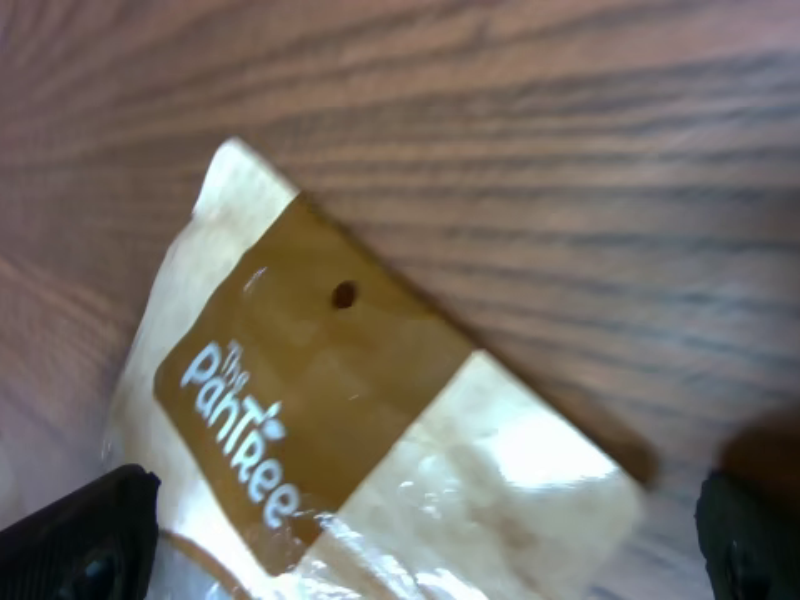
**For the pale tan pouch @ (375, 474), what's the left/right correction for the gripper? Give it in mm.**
Looks like 16 mm left.

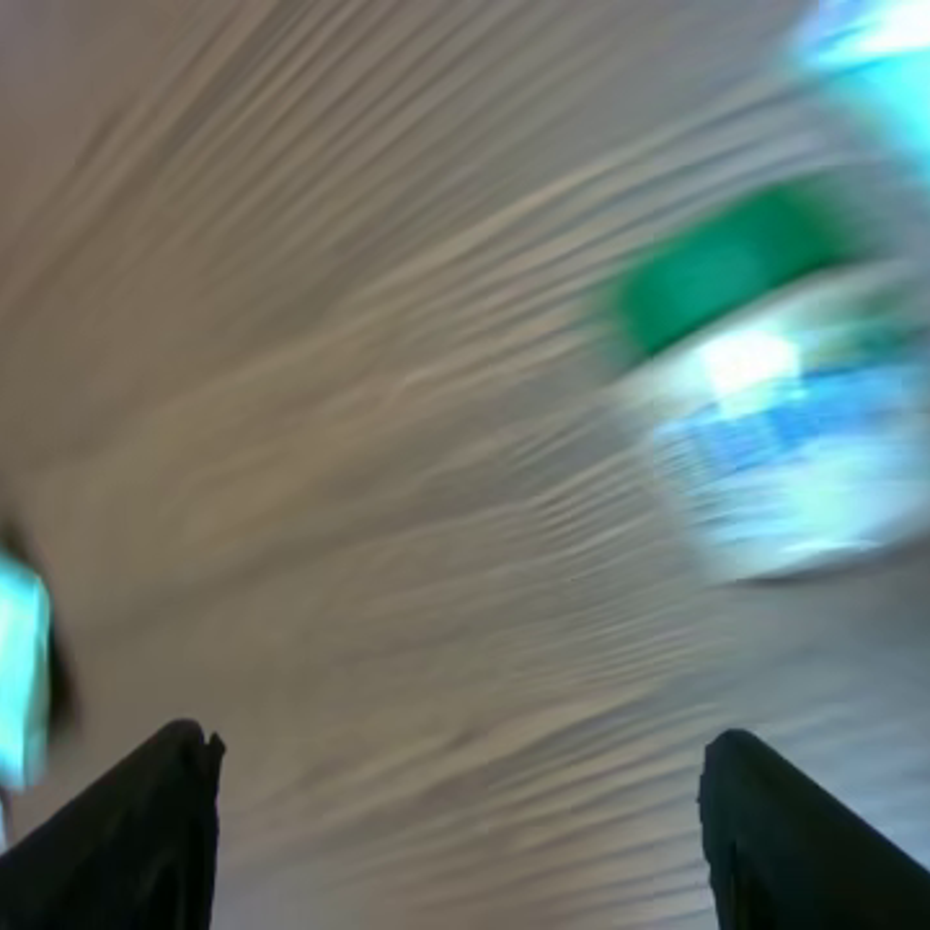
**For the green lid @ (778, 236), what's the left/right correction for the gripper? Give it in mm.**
Looks like 83 mm right.

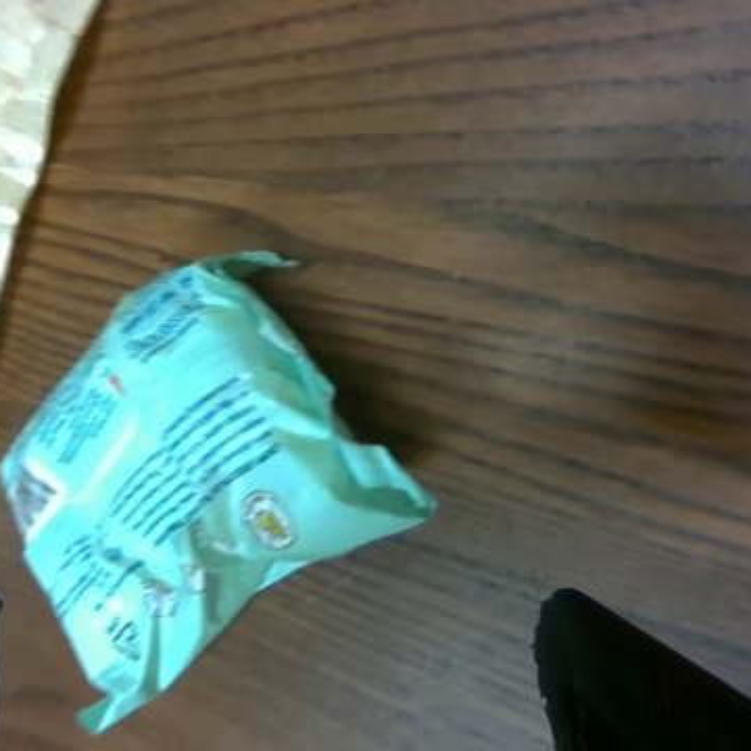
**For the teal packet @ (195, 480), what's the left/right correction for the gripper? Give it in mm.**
Looks like 18 mm left.

